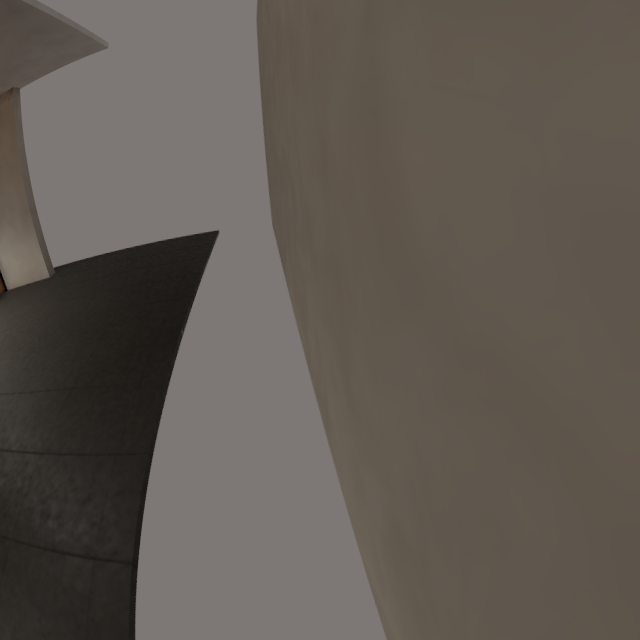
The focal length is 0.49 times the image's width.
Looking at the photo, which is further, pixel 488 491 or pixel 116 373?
pixel 116 373

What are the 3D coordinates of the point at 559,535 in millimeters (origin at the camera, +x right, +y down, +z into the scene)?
(158, 142, 129)

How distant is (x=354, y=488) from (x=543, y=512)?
2.714 feet

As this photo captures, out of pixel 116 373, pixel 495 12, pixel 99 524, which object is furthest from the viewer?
pixel 116 373

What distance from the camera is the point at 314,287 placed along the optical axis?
3.631ft

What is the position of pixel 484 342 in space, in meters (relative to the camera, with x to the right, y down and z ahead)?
(0.127, 0.017, 0.219)

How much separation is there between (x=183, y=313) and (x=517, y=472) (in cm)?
274.9

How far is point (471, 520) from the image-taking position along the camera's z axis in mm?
242

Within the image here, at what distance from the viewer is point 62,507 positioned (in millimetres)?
981

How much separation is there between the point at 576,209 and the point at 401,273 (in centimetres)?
24.6

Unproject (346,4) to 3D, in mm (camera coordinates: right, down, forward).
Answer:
(41, -483, 307)

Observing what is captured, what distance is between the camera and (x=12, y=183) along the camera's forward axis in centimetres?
305.6

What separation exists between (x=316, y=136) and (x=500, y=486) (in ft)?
2.54

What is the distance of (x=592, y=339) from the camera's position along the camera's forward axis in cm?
11.9

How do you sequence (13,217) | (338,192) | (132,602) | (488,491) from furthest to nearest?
1. (13,217)
2. (132,602)
3. (338,192)
4. (488,491)

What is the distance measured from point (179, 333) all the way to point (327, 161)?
2067mm

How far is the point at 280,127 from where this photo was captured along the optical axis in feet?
5.03

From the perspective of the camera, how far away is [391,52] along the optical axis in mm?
248

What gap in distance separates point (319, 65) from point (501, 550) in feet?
2.76

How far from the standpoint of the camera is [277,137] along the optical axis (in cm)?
181.0

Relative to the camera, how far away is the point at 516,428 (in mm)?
185

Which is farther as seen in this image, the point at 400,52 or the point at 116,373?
the point at 116,373

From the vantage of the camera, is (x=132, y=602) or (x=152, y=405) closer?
(x=132, y=602)
